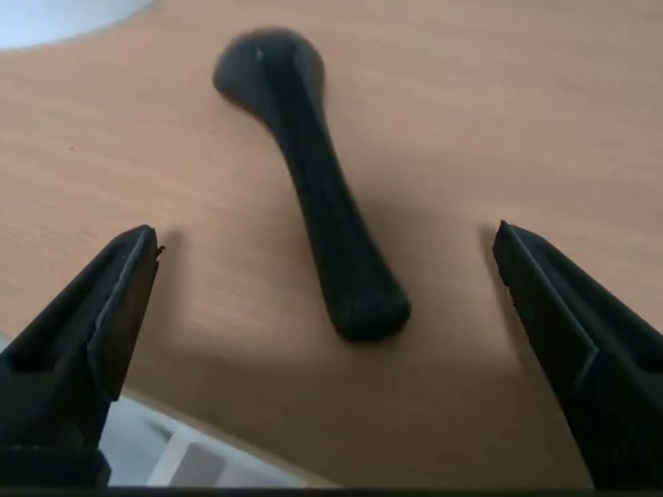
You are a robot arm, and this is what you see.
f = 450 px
I'd like to know which is nearer the camera: pixel (435, 153) or pixel (210, 268).
I'd say pixel (210, 268).

Work out how far pixel (392, 431) is from the camera's viewpoint. Answer in cm.
Somewhere near 12.5 centimeters.

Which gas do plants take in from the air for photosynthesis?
Carbon dioxide

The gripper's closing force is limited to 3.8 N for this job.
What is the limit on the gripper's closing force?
3.8 N

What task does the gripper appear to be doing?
Reaching to pick up a utensil

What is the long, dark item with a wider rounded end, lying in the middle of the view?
It looks like a black spoon.

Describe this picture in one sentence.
A black spoon-like utensil lies on a light wooden surface between the two open dark jaws of a gripper, with part of a white object at the top left.

Quick check: how far is the black spoon at (316, 207) from pixel (196, 355)? Answer in cm.
Around 6.3 centimeters, point to point.

depth check: pixel (485, 140) vs pixel (196, 355), which is farther
Pixel (485, 140).

